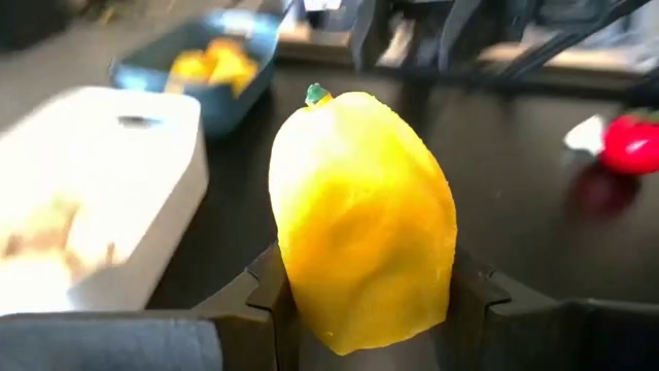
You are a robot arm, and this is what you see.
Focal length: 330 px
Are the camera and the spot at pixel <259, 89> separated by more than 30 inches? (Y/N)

N

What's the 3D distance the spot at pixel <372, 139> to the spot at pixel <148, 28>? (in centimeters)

Around 354 centimeters

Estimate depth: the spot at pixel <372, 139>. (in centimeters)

Around 7 centimeters

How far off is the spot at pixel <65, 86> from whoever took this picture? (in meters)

Around 2.14 meters

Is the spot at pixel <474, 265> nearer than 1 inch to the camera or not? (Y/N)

N

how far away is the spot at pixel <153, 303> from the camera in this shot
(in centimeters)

Around 25 centimeters

